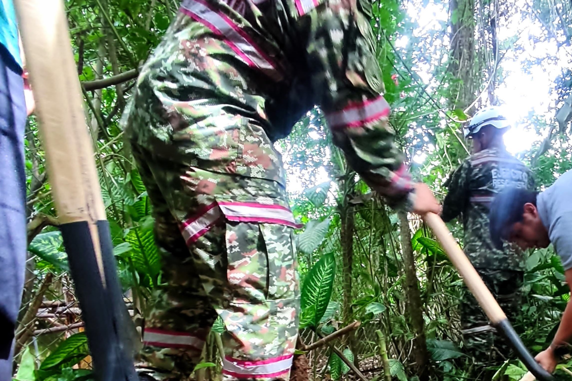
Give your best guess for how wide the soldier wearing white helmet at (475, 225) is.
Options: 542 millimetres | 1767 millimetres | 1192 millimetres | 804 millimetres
542 millimetres
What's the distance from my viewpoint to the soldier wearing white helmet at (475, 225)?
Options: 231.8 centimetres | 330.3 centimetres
330.3 centimetres
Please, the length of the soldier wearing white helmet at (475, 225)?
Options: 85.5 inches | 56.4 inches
56.4 inches
